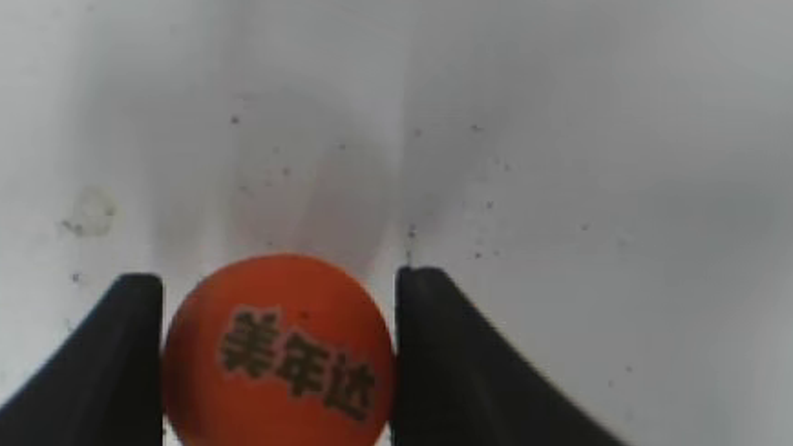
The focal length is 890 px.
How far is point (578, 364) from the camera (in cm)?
13.8
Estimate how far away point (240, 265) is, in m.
0.11
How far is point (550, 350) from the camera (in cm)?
13.8
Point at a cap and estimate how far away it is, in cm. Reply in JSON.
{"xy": [282, 371], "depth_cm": 10.4}
